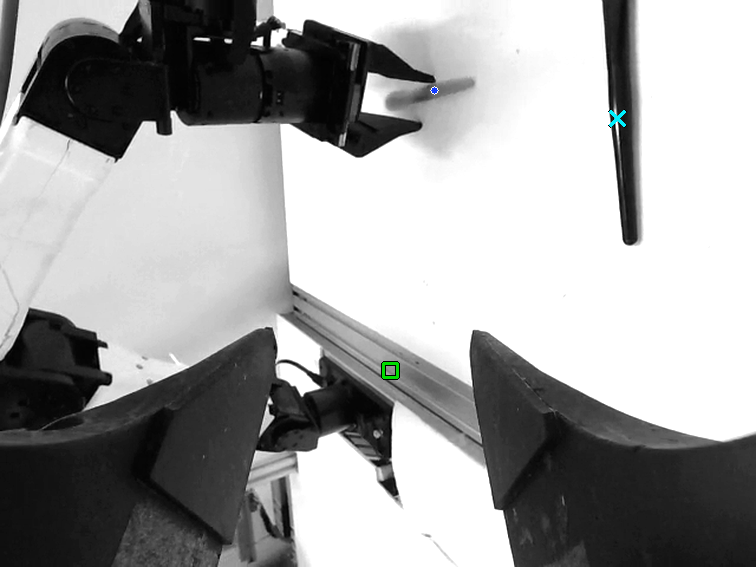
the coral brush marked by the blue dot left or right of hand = right
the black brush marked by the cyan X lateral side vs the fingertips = right
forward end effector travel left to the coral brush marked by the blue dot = 12.4 inches
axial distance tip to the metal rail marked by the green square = 7.8 inches
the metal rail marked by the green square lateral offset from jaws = right 0.3 inches
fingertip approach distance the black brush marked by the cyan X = 6.4 inches
